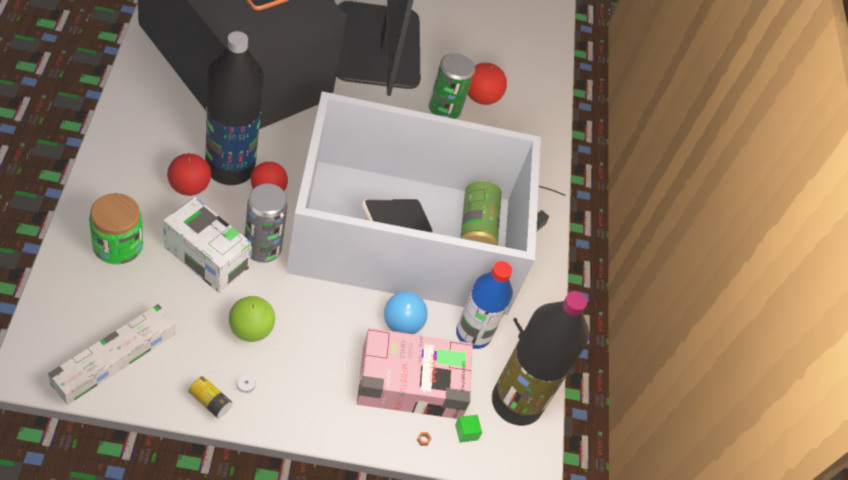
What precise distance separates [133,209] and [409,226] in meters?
0.46

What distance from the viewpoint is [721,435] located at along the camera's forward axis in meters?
1.76

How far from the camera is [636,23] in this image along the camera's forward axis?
9.361 ft

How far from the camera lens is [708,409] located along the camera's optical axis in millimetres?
1833

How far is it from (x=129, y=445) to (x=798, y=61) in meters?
1.49

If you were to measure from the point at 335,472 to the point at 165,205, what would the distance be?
74.2cm

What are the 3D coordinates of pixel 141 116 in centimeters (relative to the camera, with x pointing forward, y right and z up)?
(186.7, -50.6, 22.1)

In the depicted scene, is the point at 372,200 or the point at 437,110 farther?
the point at 437,110

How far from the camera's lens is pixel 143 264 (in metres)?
1.69

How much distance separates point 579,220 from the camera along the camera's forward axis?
8.924 ft

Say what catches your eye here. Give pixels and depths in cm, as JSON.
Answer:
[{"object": "box", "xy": [415, 374], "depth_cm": 160.0}]

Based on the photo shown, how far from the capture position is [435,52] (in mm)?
2101

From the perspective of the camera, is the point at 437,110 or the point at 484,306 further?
the point at 437,110

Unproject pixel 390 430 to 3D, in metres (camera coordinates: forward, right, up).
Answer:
(1.609, -0.052, -0.294)

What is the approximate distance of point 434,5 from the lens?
2180 millimetres

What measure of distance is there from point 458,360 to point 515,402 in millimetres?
109

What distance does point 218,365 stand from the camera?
1.62m

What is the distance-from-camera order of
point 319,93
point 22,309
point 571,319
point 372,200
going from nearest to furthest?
1. point 571,319
2. point 22,309
3. point 372,200
4. point 319,93
